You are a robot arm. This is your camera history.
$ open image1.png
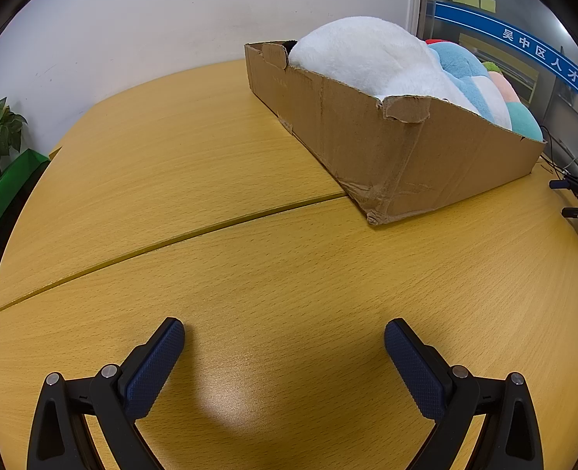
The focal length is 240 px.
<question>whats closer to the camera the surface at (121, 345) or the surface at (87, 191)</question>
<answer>surface at (121, 345)</answer>
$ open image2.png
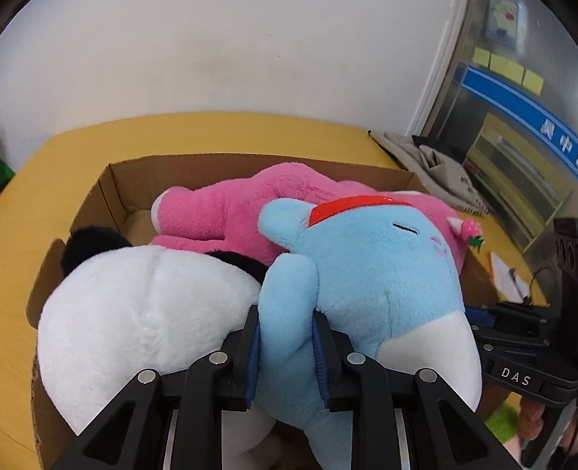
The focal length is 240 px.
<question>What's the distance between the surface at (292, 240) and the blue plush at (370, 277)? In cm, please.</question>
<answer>5.0</answer>
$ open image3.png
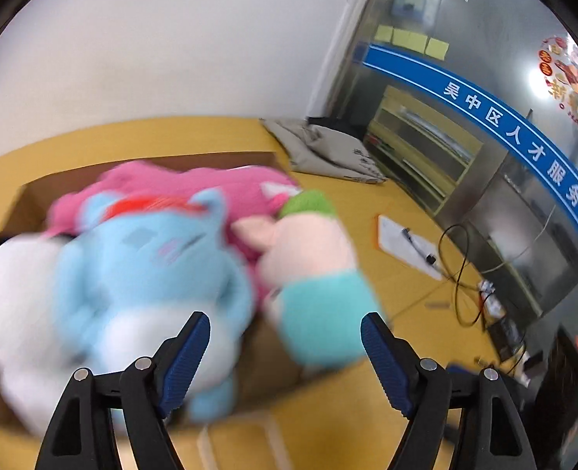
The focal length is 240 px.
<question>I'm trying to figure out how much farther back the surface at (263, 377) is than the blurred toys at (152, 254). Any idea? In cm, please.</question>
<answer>8.7</answer>
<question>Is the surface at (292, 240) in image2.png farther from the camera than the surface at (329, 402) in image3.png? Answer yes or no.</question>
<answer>no</answer>
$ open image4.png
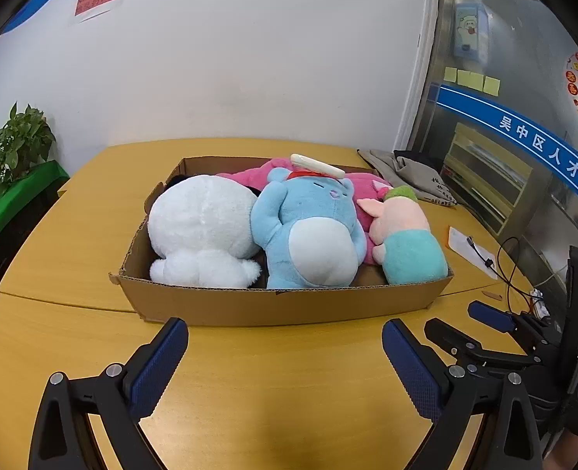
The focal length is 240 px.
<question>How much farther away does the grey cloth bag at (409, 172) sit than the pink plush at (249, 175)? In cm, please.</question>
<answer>27.1</answer>
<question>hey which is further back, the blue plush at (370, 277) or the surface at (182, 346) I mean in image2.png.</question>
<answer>blue plush at (370, 277)</answer>
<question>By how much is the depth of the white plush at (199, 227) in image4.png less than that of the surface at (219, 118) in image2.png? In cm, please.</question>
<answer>34.1</answer>
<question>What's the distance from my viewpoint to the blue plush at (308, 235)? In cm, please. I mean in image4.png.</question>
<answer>27.4</answer>
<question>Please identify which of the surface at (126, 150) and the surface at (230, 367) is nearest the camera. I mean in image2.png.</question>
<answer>surface at (230, 367)</answer>
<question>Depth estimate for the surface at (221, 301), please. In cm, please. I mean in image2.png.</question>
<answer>10.1</answer>
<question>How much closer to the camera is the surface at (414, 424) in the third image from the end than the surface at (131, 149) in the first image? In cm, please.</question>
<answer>20.3</answer>
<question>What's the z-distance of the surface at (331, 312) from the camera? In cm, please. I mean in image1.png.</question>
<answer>12.6</answer>
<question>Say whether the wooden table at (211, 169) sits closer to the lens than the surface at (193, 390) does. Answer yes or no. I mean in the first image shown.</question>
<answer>no</answer>
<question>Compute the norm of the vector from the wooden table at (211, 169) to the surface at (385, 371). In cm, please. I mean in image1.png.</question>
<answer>20.6</answer>
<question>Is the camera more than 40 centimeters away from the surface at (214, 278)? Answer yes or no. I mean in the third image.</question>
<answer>no</answer>
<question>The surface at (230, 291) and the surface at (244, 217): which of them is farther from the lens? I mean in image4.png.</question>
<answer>surface at (244, 217)</answer>
